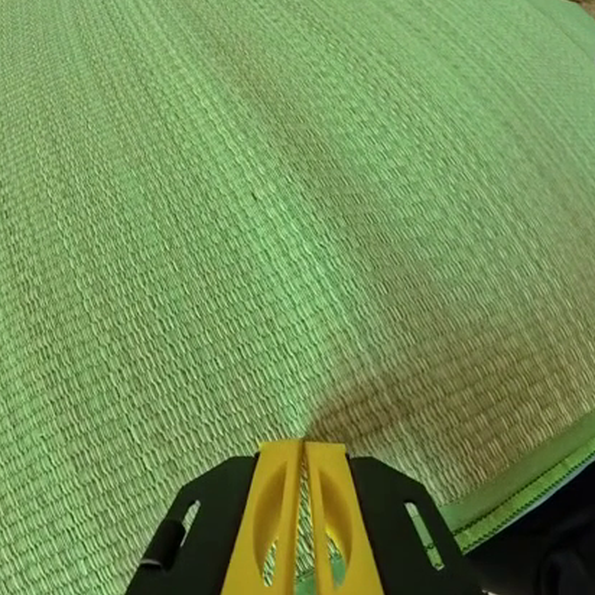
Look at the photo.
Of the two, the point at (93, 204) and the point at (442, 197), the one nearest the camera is the point at (93, 204).
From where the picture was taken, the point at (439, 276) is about 22 cm away.
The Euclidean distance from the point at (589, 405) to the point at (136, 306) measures 24 cm.
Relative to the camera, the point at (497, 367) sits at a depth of 19 cm.
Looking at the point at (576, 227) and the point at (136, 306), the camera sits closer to the point at (136, 306).
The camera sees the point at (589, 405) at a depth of 19 cm.
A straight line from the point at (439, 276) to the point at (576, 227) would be 13 cm long.
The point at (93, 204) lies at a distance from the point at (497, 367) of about 22 cm.
